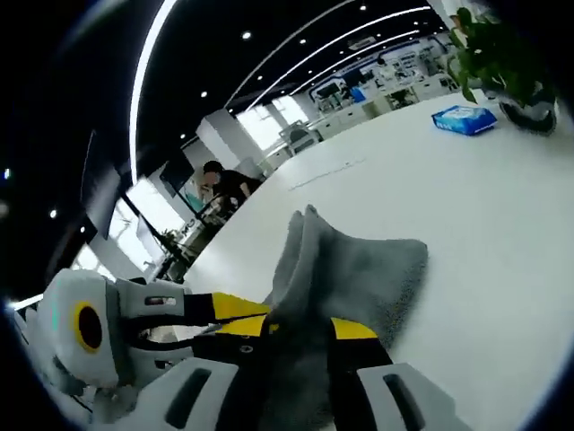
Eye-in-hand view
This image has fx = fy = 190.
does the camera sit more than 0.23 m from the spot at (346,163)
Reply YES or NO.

YES.

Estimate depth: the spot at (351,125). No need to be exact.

Approx. 2.2 m.

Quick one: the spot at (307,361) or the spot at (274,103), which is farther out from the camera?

The spot at (274,103).

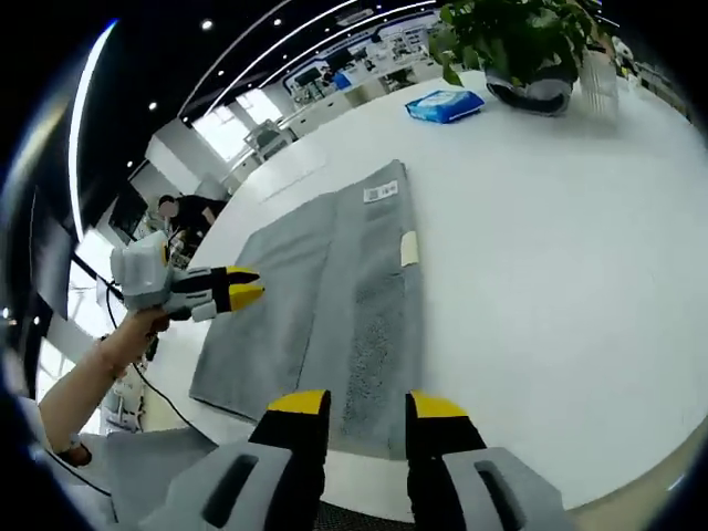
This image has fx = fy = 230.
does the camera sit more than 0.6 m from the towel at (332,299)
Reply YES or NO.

NO.

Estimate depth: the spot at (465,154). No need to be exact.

Approx. 0.3 m.

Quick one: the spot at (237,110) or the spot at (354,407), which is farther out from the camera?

The spot at (237,110).

